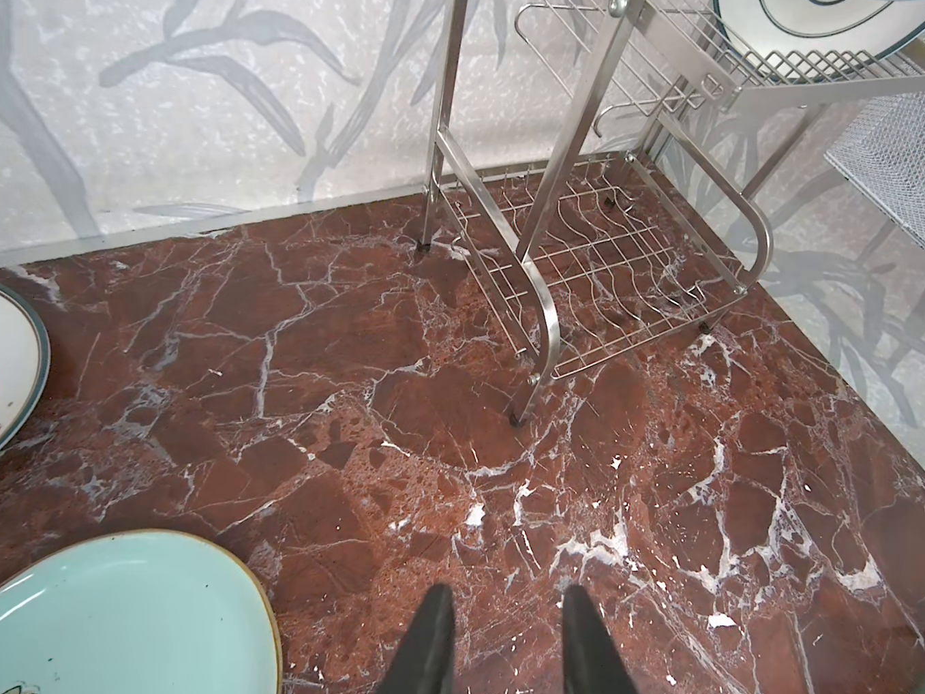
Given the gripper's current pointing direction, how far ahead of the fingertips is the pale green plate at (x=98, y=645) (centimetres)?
11.6cm
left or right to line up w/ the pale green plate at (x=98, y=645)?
left
